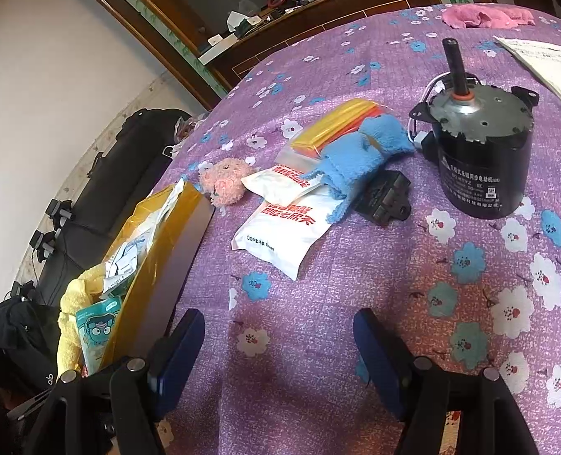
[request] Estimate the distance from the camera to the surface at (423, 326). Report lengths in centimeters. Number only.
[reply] 9.6
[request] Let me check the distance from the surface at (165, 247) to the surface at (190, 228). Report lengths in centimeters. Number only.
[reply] 3.5
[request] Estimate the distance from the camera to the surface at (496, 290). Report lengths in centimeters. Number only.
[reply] 8.5
